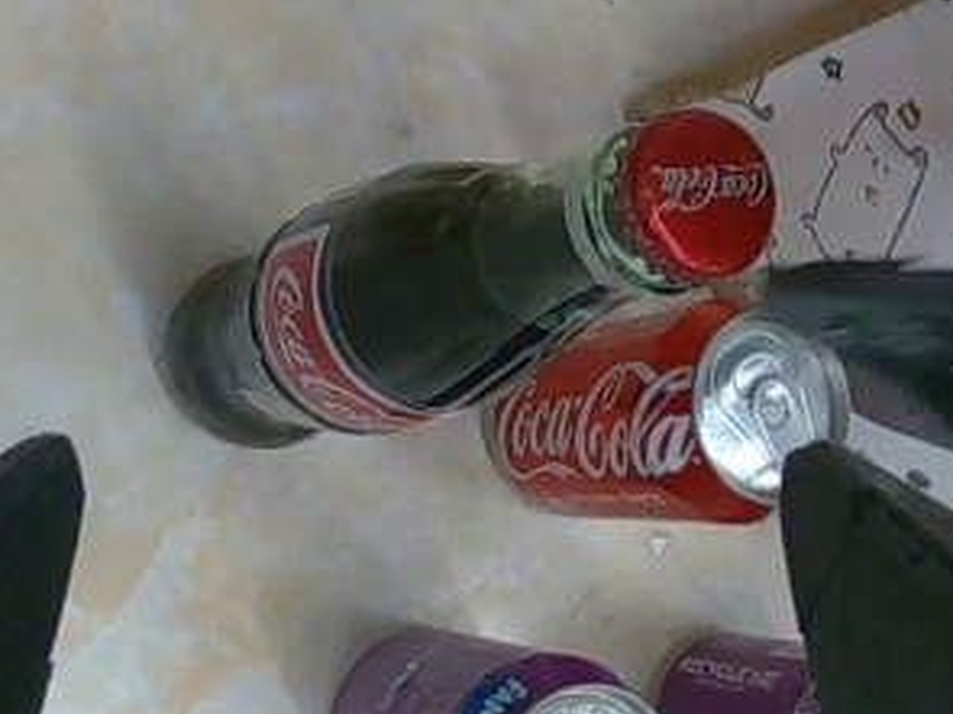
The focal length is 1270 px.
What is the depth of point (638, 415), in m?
0.35
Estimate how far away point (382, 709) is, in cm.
36.3
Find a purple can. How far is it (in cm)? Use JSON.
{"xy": [741, 712], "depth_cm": 40.2}
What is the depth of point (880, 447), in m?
0.46
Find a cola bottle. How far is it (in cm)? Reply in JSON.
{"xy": [418, 292], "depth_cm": 24.7}
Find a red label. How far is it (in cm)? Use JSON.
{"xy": [302, 357], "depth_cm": 28.3}
